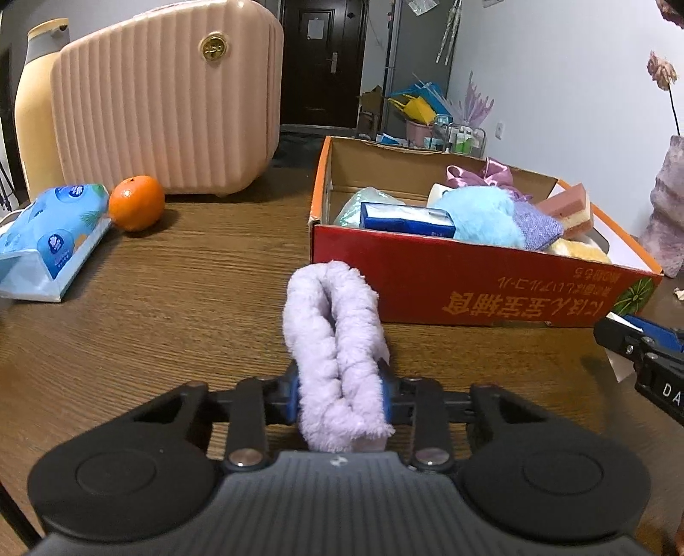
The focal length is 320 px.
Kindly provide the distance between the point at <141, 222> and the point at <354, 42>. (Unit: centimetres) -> 449.4cm
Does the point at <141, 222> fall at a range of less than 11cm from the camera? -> no
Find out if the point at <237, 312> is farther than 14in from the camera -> no
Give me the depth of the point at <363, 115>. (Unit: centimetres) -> 391.4cm
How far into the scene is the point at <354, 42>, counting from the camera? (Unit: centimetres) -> 339.7cm
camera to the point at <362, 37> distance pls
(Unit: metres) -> 3.342m
